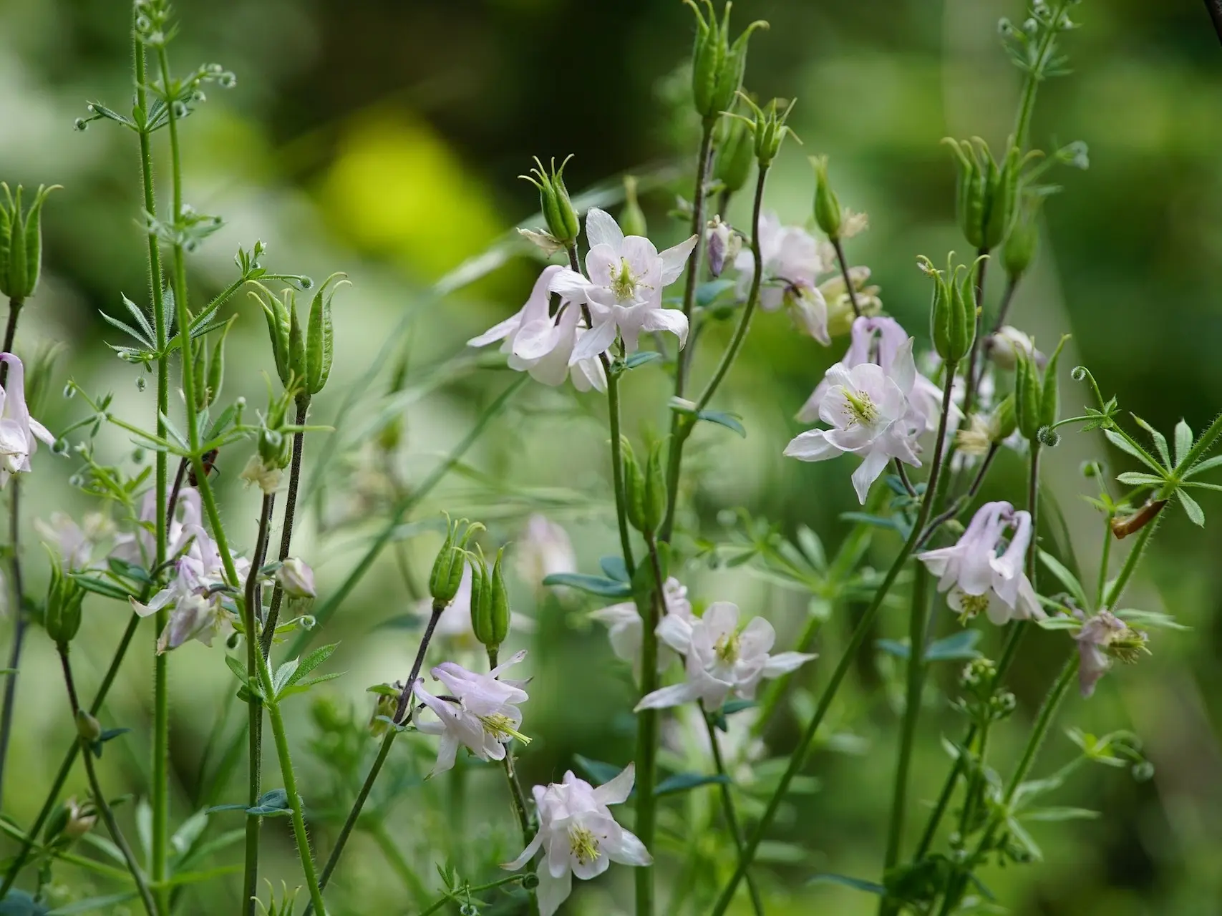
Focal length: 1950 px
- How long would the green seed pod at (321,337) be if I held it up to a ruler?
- about 2.4 cm
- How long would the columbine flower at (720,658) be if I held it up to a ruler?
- about 4.2 cm
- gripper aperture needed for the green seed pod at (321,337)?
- about 0.6 cm
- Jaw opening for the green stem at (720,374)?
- about 0.2 cm
